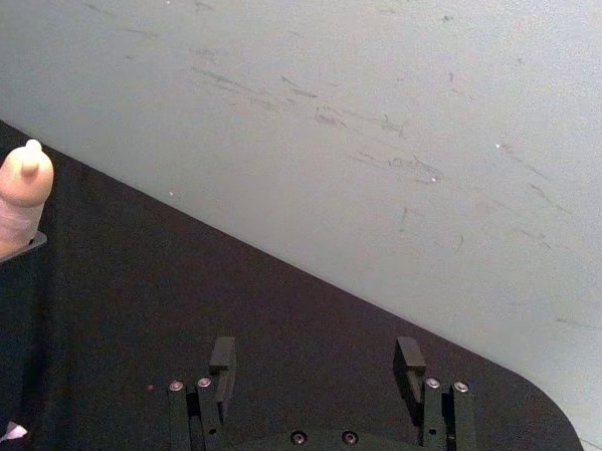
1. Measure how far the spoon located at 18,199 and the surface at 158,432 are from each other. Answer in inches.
Roughly 6.8in in a straight line.
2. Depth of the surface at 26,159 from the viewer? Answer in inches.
The surface at 26,159 sits about 5.4in away.
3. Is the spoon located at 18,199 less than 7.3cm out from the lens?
No
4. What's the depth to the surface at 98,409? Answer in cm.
Roughly 24.1cm from the viewpoint.
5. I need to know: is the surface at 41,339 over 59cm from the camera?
No
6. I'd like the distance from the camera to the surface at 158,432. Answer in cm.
It's about 24.3cm away.
